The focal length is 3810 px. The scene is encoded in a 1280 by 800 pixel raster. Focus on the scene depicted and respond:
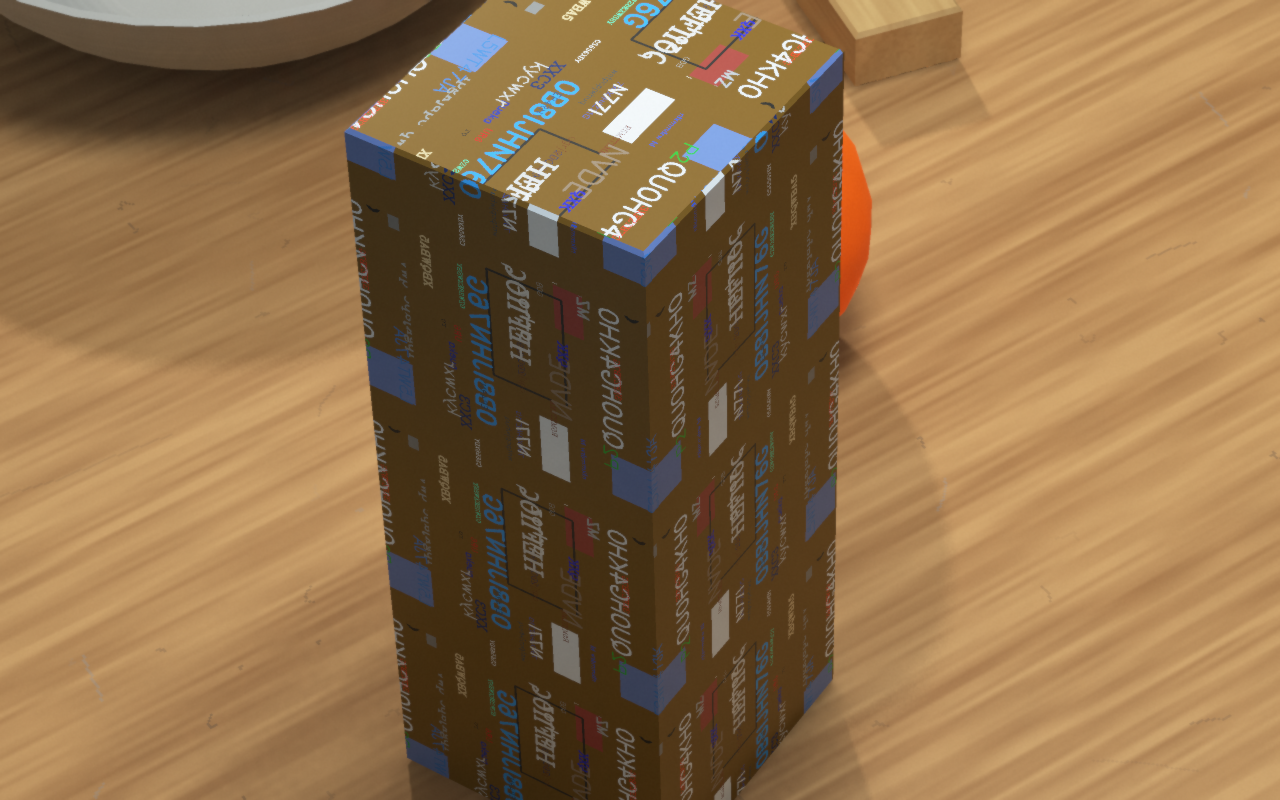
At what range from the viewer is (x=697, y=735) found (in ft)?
2.641

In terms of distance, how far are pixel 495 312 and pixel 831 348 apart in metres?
0.089

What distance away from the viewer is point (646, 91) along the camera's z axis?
728 millimetres

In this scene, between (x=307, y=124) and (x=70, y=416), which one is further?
(x=307, y=124)

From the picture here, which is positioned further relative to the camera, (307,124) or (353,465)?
(307,124)

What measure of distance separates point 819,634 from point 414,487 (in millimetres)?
112

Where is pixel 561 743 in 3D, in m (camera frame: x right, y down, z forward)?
(-0.017, 0.073, 0.810)

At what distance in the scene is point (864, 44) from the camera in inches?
39.56

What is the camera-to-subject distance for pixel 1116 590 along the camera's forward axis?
882 millimetres

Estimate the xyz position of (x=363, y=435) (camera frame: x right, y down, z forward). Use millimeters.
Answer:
(-67, 9, 924)

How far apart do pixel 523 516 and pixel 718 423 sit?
0.045m

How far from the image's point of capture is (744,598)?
2.621ft

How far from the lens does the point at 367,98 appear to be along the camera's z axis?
1016 mm

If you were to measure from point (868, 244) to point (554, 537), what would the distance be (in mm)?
179

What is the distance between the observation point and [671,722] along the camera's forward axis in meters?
0.790

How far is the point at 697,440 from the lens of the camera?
2.450 ft

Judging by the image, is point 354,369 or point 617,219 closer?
point 617,219
